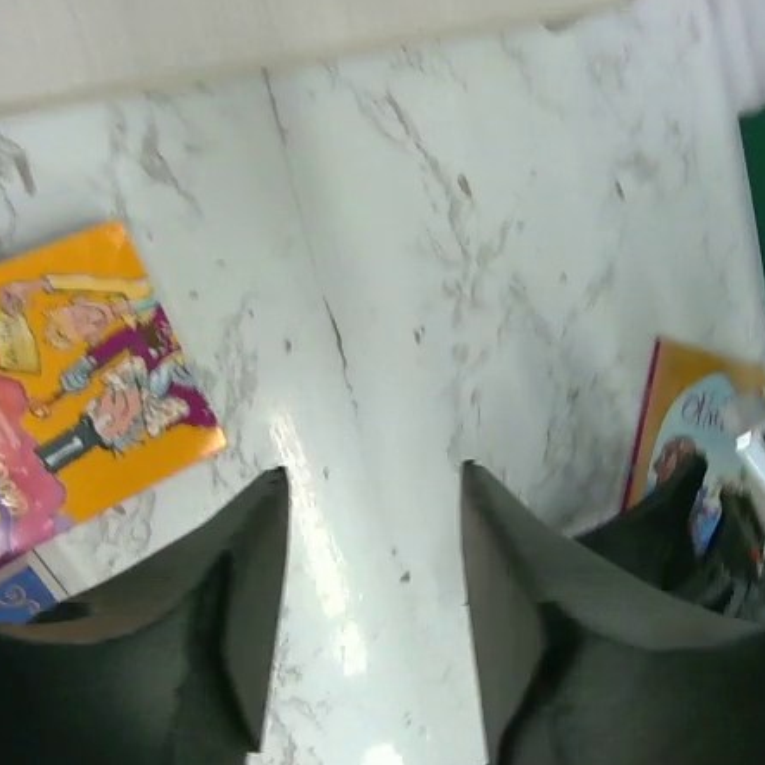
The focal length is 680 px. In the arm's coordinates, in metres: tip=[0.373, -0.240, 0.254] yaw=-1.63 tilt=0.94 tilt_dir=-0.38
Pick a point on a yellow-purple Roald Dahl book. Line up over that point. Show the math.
Yellow-purple Roald Dahl book: at (4, 404)
Where the gripper would land: (207, 433)
Offset right in the picture ≈ -0.096 m
Offset up in the picture ≈ 0.015 m
Picture right, in the arm's axes = (cos(yaw), sin(yaw)) = (cos(-1.63), sin(-1.63)) = (-0.059, -0.998)
Picture up, in the arm's axes = (-sin(yaw), cos(yaw)) = (0.998, -0.059)
Move = offset right × picture right + offset up × picture up = -0.096 × (-0.059, -0.998) + 0.015 × (0.998, -0.059) = (0.021, 0.095) m
Target = tip + move = (0.373, -0.240) + (0.021, 0.095) = (0.394, -0.145) m
Length of the move = √(0.021² + 0.095²) = 0.097 m
Lined up before the move (within 0.02 m)? 0.097 ≥ 0.02, so no
